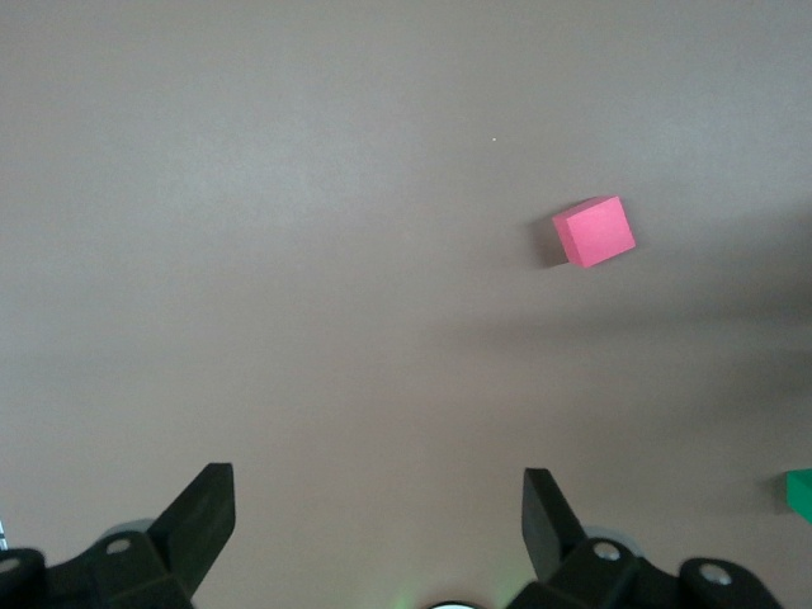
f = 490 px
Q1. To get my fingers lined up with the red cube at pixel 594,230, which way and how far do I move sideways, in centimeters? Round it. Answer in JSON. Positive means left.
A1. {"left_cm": -21}

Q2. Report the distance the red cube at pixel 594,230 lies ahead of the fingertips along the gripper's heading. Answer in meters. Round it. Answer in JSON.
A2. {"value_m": 0.37}

